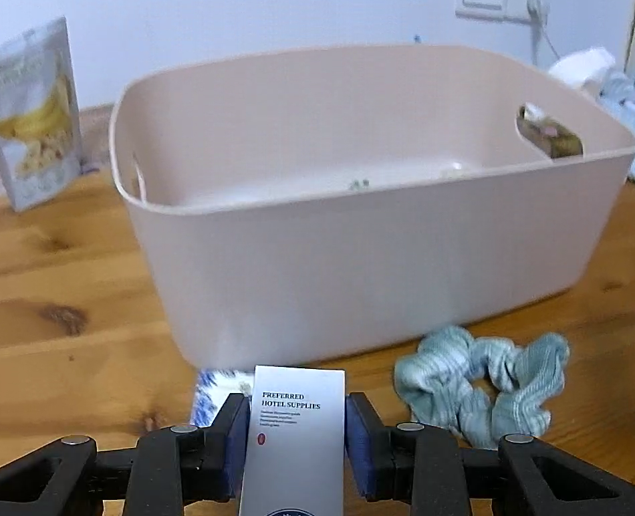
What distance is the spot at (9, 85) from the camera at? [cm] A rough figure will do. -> About 34 cm.
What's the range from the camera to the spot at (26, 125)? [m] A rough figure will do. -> About 0.37 m from the camera.
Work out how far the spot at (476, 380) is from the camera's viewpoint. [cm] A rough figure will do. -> 25 cm from the camera.
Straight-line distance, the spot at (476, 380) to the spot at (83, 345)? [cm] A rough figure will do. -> That's roughly 23 cm.
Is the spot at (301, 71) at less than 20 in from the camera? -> yes
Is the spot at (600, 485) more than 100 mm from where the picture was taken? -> no
